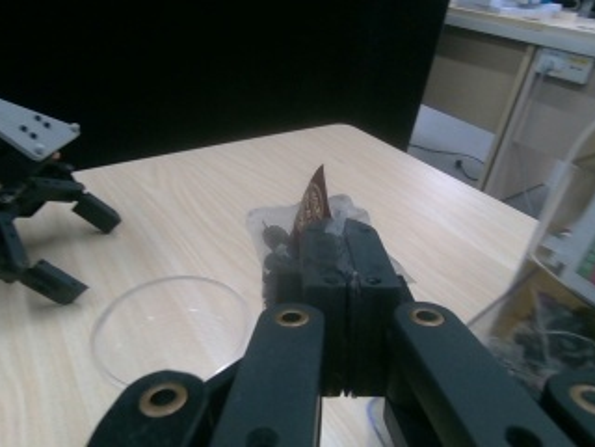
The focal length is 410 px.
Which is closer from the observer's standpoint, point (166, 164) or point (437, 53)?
point (166, 164)

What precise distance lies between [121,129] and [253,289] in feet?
2.03

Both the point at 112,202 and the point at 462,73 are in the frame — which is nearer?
the point at 112,202

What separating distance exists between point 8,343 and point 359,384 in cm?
29.1

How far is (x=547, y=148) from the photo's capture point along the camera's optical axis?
58.44 inches

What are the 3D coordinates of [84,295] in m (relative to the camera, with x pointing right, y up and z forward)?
(-0.167, -0.056, 0.316)

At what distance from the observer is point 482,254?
15.91 inches

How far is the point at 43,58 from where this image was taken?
0.68 m

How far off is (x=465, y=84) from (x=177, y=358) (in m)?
1.67

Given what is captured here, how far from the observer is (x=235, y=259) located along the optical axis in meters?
0.37

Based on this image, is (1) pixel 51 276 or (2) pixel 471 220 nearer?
(1) pixel 51 276

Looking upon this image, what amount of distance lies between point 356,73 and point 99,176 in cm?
86.6

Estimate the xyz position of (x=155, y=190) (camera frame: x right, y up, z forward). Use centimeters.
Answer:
(-15.9, 3.6, 45.2)

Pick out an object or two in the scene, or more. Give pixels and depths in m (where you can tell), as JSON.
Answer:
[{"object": "cup", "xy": [168, 330], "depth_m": 0.294}, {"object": "small clear-and-brown packet", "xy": [313, 200]}]

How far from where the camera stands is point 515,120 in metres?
1.51

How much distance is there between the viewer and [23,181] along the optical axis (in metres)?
0.30

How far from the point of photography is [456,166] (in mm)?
1932

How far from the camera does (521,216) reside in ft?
1.55
